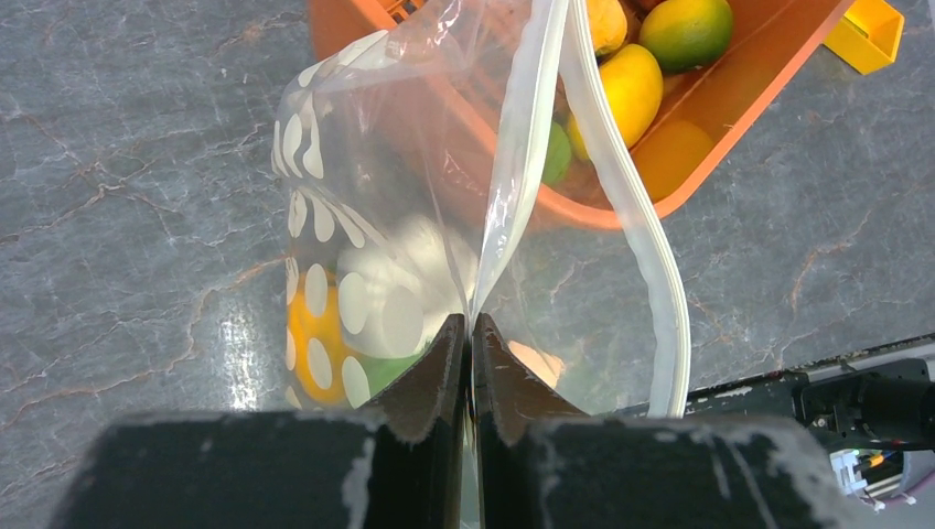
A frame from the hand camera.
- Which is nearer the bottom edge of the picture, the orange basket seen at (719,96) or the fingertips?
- the fingertips
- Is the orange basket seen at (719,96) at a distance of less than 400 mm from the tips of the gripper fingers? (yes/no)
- yes
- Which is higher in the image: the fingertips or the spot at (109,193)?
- the spot at (109,193)
